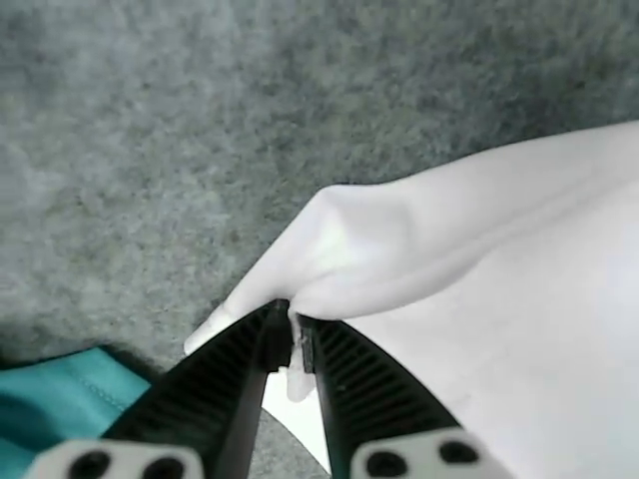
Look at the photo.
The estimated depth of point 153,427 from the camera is 82 millimeters.
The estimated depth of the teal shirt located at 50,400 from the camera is 129 millimeters.
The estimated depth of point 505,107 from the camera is 104 millimeters.
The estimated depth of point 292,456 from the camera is 167 millimeters.
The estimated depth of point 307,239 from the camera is 117 millimeters.
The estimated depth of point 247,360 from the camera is 101 millimeters.
